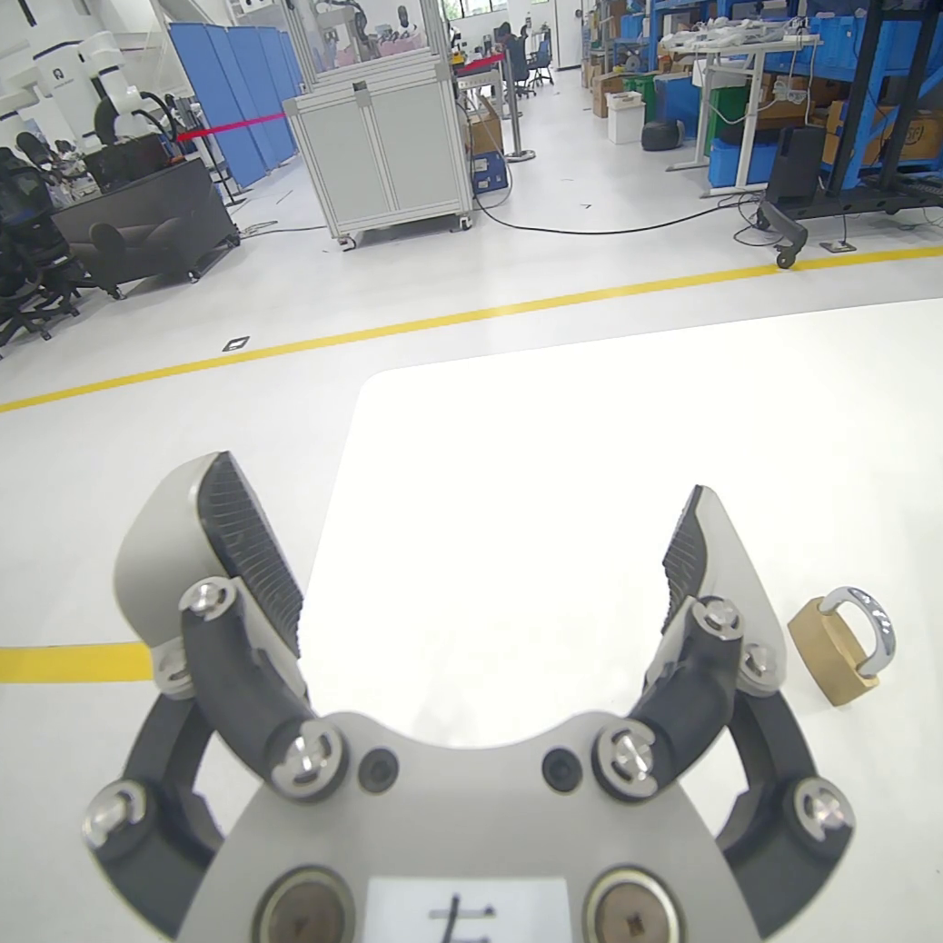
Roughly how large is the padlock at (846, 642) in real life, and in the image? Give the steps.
Real size ≈ 4.5 cm
Endpoints: (823, 596), (871, 689)
Apparent size = √((871 − 823)² + (689 − 596)²) = 105 px
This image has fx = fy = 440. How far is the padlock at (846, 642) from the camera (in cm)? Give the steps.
Depth = focal length × real size ÷ apparent size = 440 × 4.5 ÷ 105 = 18.9 cm
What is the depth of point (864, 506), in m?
0.277
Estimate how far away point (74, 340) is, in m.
2.715
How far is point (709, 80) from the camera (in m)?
2.653
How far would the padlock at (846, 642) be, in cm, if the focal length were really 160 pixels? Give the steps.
Depth = focal length × real size ÷ apparent size = 160 × 4.5 ÷ 105 = 6.9 cm
